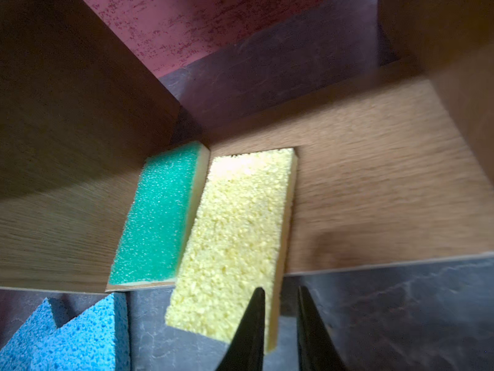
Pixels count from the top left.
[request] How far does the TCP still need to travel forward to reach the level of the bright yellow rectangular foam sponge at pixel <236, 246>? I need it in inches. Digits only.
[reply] 1.8
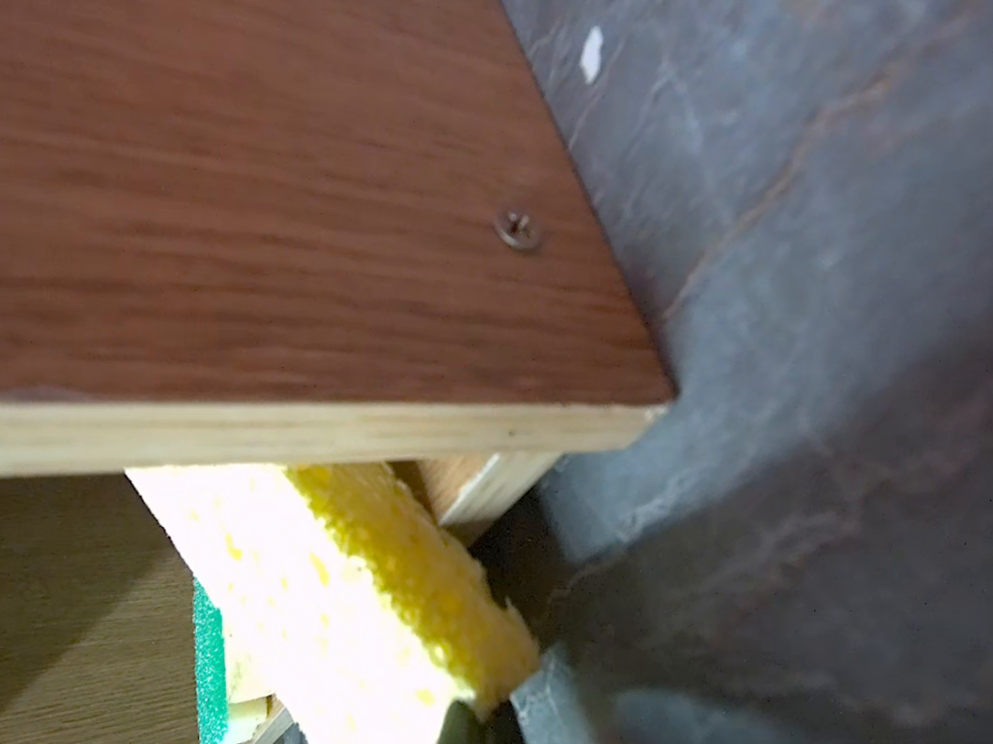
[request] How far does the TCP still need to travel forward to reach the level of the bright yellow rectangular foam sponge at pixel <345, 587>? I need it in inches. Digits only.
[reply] 0.4
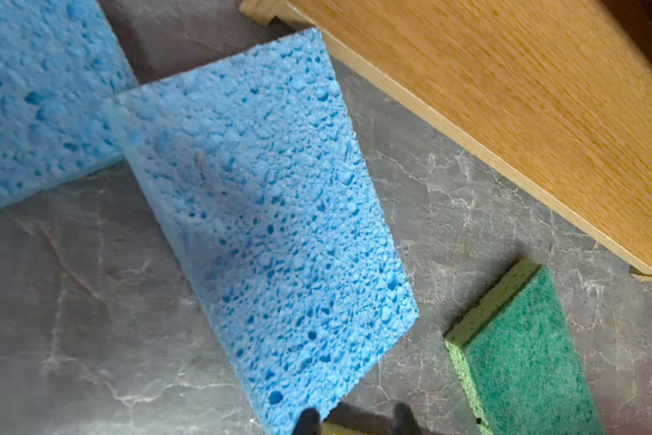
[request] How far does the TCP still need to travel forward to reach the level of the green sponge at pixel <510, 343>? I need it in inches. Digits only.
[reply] 3.5
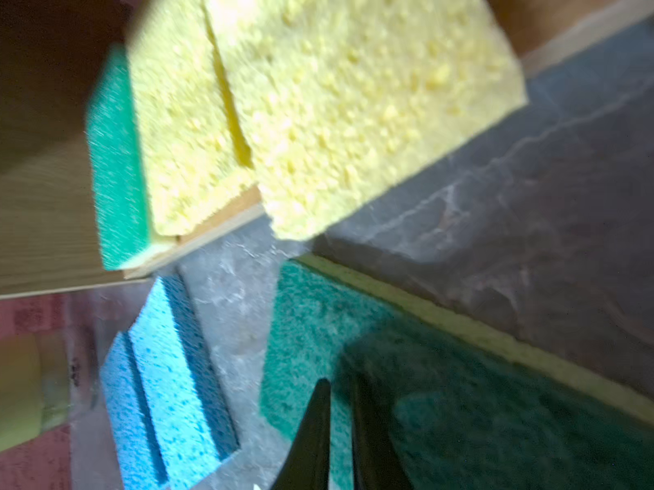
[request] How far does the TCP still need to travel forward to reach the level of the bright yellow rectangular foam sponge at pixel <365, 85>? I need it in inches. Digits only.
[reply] 0.7
